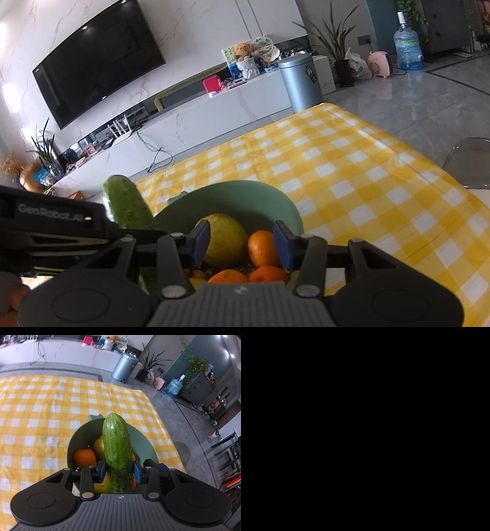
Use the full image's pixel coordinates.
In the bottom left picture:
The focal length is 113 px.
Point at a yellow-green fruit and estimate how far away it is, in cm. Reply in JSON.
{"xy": [98, 447], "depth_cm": 24.3}
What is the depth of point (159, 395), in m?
1.918
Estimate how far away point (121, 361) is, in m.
1.281
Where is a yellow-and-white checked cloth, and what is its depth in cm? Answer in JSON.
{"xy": [37, 407], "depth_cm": 26.6}
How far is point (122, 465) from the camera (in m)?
0.125
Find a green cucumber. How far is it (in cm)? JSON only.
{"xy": [116, 449], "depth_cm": 12.1}
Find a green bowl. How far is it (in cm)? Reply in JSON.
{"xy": [81, 433], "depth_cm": 21.4}
